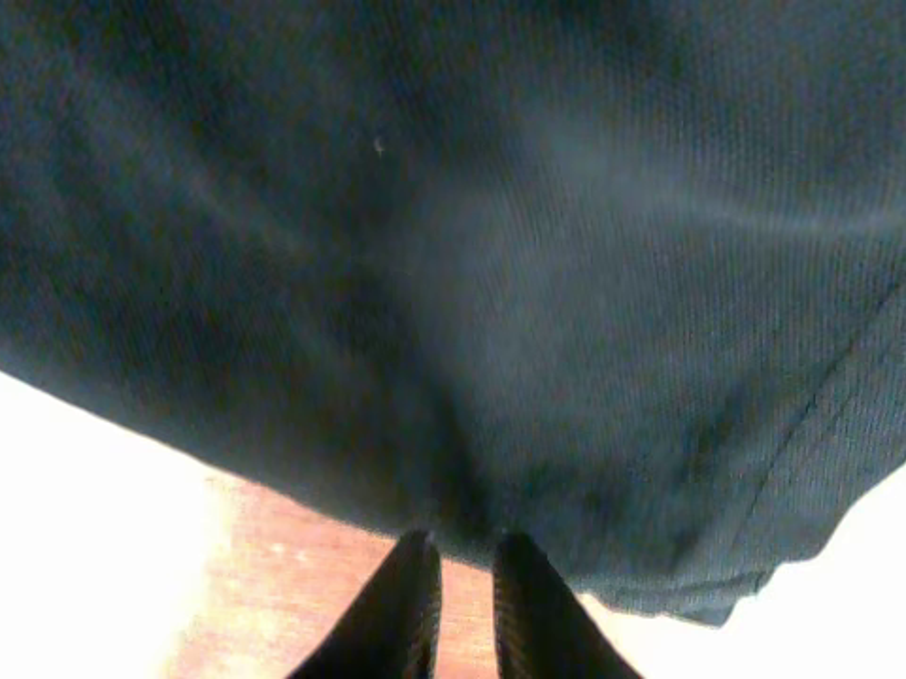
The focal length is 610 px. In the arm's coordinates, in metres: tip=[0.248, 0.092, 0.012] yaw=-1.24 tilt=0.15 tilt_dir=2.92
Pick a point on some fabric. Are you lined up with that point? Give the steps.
Fabric: pixel (570, 272)
Spot straight below the gripper: (474, 474)
Offset right in the picture ≈ 0.014 m
Offset up in the picture ≈ 0.041 m
Picture right, in the arm's axes = (cos(yaw), sin(yaw)) = (cos(-1.24), sin(-1.24)) = (0.325, -0.946)
Picture up, in the arm's axes = (-sin(yaw), cos(yaw)) = (0.946, 0.325)
Move = offset right × picture right + offset up × picture up = 0.014 × (0.325, -0.946) + 0.041 × (0.946, 0.325) = (0.043, 0.000) m
Goal = tip + move = (0.248, 0.092) + (0.043, 0.000) = (0.291, 0.092) m
Length of the move = √(0.043² + 0.000²) = 0.043 m
Lined up (within 0.02 m)? 0.043 ≥ 0.02, so no
